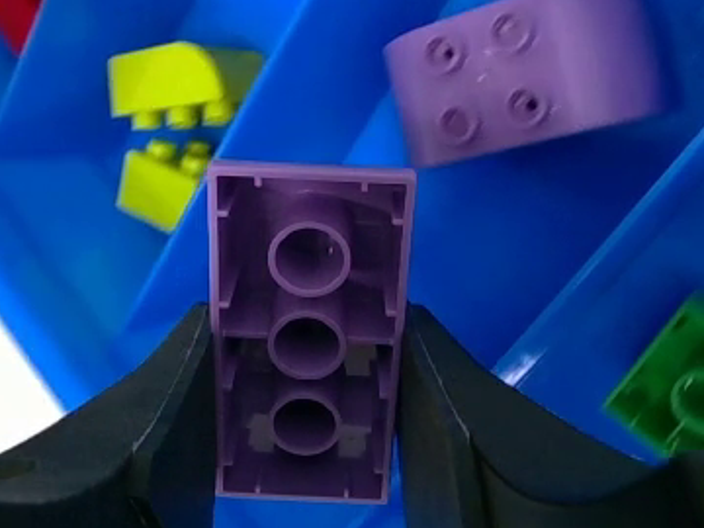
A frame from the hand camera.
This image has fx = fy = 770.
<question>How far into the scene is the surface at column 476, row 51, counting from the camera? Round it. Reply in plain English.</question>
<answer>It's roughly 17 cm from the lens.</answer>
<question>Depth comparison between the surface at column 589, row 163 and the surface at column 390, row 241: which is farther? Reply in plain English.</question>
<answer>The surface at column 589, row 163 is further.</answer>
<question>Quick one: the surface at column 319, row 317 or the surface at column 36, row 165, which is farther out from the camera? Reply in plain English.</question>
<answer>The surface at column 36, row 165 is more distant.</answer>
